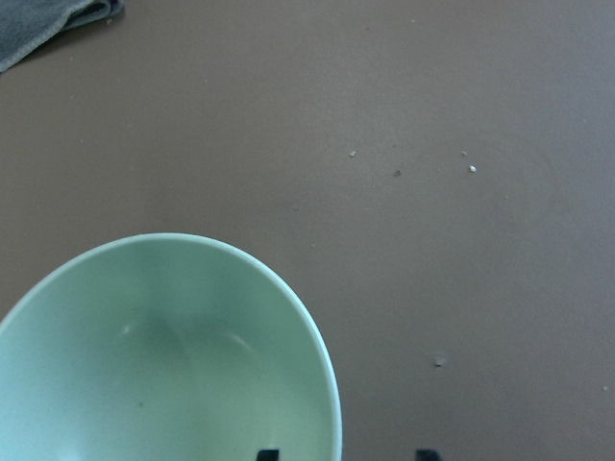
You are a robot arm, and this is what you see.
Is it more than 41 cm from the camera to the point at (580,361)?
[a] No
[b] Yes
[a]
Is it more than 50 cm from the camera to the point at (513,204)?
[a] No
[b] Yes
[a]
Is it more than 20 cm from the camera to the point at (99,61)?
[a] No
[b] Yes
[b]
